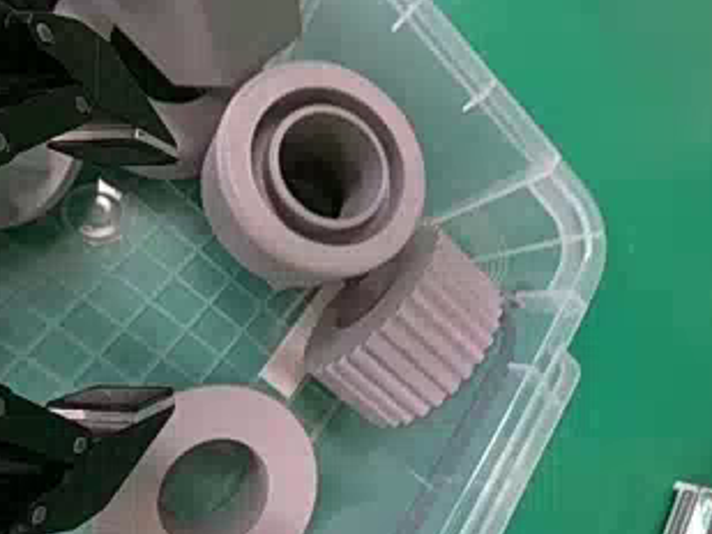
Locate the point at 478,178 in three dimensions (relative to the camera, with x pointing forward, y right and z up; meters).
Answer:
(0.265, 0.066, 0.048)

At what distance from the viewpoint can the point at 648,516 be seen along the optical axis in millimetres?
418

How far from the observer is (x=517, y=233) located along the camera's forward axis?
0.888 ft

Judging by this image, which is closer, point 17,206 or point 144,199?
point 17,206

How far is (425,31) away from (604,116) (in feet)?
1.106

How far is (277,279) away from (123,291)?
9.5cm

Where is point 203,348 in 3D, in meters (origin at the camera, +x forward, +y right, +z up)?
(0.289, -0.086, -0.047)

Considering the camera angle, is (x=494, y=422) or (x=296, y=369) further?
(x=296, y=369)

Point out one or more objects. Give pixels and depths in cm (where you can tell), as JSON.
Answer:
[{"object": "thick plain gray ring", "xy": [293, 479]}, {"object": "clear plastic bin", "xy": [577, 231]}, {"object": "green tabletop", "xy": [694, 226], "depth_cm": 50.3}, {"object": "gray double-ringed cylinder", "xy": [402, 178], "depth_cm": 23.7}, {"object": "ribbed gray cylinder", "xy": [422, 330], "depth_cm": 23.1}]

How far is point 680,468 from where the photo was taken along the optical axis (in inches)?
17.40

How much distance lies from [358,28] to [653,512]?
0.463 meters

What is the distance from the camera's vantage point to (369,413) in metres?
0.260

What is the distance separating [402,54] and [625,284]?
1.117 ft

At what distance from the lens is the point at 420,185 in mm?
241

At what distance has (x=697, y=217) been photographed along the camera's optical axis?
1.666 feet

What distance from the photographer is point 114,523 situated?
21.6 centimetres

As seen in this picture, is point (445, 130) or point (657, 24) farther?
point (657, 24)

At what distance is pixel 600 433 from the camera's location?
1.347 feet
